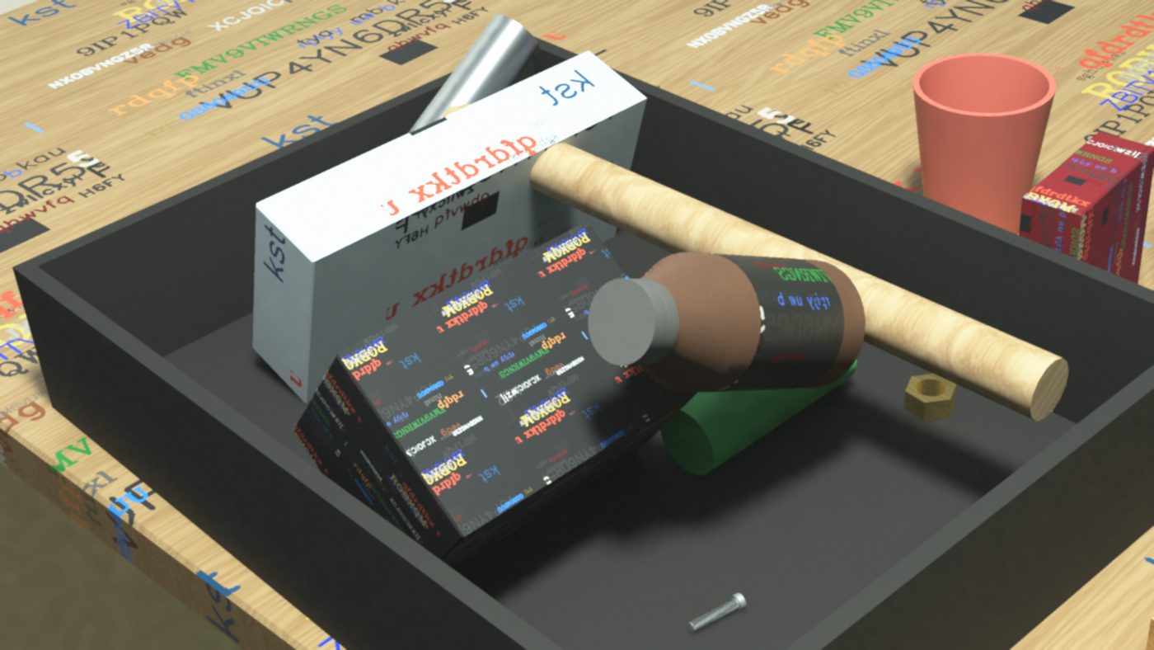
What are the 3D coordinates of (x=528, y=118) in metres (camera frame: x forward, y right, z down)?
(0.801, -0.022, -0.093)

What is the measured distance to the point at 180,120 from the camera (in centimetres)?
103.4

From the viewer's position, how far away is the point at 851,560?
0.679 meters

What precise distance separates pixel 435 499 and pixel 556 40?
1.732 feet

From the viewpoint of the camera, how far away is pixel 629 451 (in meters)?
0.720

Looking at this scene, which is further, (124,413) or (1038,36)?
(1038,36)

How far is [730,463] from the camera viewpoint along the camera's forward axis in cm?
73.2

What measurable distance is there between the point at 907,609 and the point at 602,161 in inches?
11.13

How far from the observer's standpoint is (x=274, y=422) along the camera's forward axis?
0.776 meters

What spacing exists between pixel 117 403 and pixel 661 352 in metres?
0.254

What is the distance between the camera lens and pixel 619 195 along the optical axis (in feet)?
2.496

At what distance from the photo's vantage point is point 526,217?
81.7cm

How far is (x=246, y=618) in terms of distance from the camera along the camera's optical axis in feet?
2.253

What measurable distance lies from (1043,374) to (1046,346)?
0.335ft

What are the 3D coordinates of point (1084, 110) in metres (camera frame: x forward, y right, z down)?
(0.974, 0.279, -0.118)

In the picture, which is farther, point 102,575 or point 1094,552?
point 102,575

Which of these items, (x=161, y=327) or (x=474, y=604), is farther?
(x=161, y=327)
